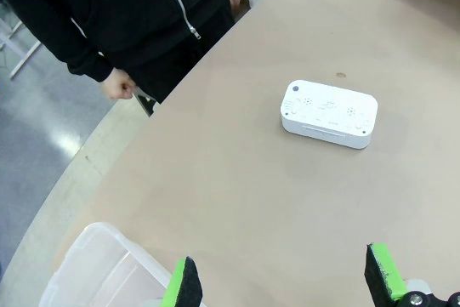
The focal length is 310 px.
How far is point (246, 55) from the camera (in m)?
0.536
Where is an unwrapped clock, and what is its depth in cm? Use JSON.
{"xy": [328, 114], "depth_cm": 42.3}
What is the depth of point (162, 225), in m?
0.458
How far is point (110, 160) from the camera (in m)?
1.528
